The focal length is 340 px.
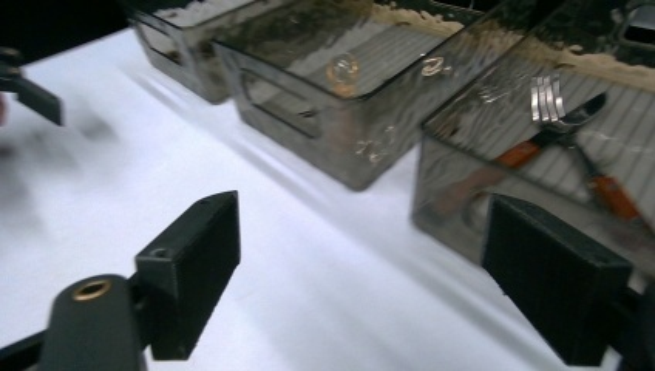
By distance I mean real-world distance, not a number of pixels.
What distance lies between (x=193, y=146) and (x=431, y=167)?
209mm

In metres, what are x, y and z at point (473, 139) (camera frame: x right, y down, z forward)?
(0.104, -0.032, 0.238)

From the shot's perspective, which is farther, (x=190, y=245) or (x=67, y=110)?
(x=67, y=110)

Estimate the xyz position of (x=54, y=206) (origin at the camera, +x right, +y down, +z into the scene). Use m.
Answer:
(-0.212, 0.016, 0.259)

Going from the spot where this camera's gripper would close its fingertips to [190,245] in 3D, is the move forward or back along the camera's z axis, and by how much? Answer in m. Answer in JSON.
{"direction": "back", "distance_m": 0.044}

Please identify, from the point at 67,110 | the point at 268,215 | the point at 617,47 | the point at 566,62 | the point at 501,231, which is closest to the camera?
the point at 501,231

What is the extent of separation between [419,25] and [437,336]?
355mm

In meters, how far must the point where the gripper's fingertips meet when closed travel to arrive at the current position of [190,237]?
0.057

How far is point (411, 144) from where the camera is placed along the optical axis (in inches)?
10.15

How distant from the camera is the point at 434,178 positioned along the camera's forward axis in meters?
0.178

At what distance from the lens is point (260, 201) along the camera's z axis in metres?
0.241

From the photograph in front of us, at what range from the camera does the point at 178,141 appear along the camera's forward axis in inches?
11.78

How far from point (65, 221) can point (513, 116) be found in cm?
35.9

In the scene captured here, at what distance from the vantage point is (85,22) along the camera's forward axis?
0.530 metres

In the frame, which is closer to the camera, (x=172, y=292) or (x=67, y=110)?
(x=172, y=292)

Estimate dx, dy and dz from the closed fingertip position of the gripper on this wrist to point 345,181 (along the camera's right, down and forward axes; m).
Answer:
(0.004, -0.009, 0.126)

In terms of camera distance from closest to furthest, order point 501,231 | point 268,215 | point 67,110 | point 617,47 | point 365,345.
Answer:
point 501,231 < point 365,345 < point 268,215 < point 617,47 < point 67,110

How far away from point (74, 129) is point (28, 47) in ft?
0.967

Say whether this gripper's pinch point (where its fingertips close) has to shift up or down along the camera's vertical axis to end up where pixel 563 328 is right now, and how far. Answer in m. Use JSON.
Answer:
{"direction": "down", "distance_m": 0.023}

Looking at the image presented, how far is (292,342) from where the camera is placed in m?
0.173

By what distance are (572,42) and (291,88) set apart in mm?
271

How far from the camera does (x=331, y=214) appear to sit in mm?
227

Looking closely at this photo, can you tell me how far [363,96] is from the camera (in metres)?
0.184

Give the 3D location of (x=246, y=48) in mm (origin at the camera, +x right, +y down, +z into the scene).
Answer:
(-77, -131, 321)

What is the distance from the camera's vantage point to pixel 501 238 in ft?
0.287

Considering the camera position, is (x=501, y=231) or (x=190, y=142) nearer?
(x=501, y=231)

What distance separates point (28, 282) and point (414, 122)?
0.279 meters
